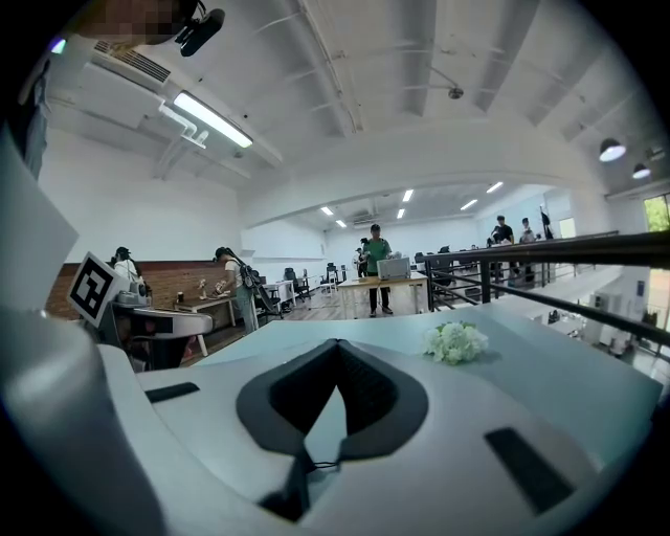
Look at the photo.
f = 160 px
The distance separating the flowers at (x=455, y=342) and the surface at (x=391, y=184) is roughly 2.53 m.
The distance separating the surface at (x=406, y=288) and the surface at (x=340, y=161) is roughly 4.12 m.
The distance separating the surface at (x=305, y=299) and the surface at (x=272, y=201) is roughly 3.20 m.
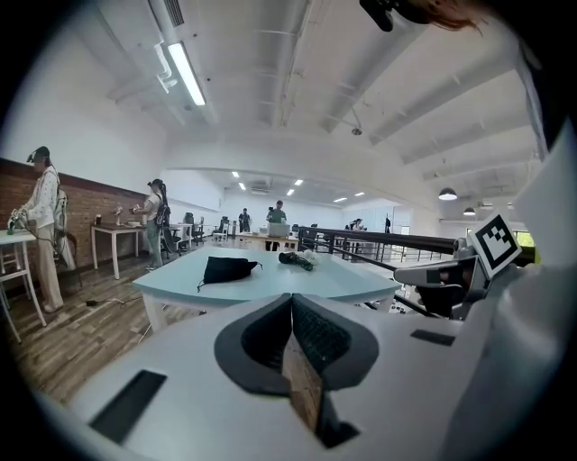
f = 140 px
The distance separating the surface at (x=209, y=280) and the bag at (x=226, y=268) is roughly 0.13 m.
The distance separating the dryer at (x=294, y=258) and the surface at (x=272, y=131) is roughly 3.19 m.
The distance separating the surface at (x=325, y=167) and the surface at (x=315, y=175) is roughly 0.36 m.
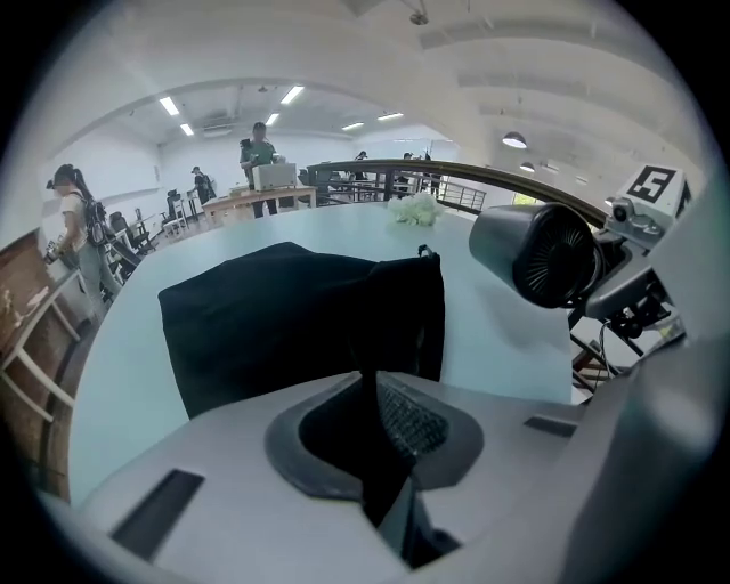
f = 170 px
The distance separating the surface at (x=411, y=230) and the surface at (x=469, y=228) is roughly 0.27 m.
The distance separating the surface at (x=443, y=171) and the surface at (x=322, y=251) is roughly 0.95 m.
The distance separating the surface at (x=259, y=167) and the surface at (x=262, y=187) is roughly 0.21 m.
